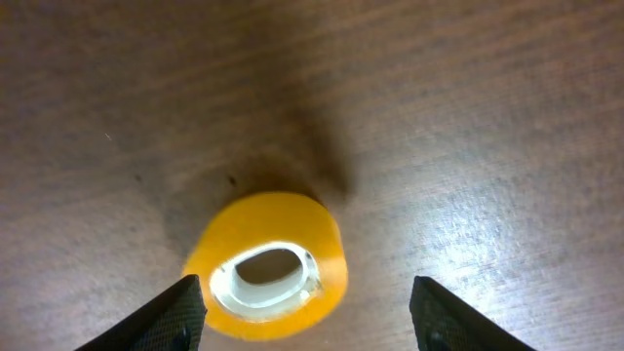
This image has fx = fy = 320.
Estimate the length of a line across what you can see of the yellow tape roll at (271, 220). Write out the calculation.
Actual size: about 5.3 cm
Edge pixels: (238, 201), (298, 331)
Size in the image = sqrt((298 - 238)^2 + (331 - 201)^2) = 143 px
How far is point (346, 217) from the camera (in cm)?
12.3
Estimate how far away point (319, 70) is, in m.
0.104
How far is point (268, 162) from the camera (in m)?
0.114
